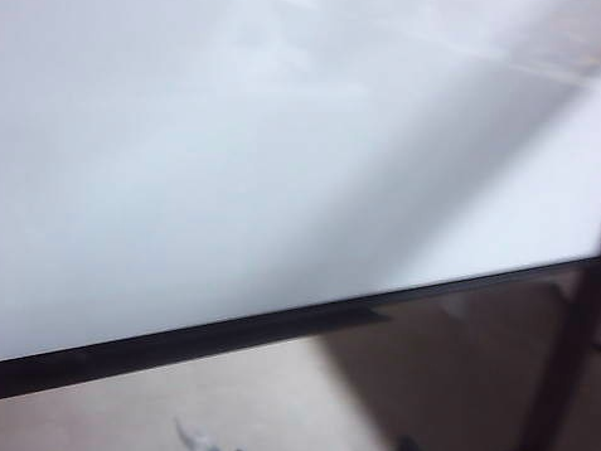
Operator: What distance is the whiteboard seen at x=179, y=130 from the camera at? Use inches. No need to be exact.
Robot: 16
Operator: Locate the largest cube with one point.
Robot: not in this picture
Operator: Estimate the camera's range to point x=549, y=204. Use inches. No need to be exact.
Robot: 24
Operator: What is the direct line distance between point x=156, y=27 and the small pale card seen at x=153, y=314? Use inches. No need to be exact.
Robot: can't see any small pale card
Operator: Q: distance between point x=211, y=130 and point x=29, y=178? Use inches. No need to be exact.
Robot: 5
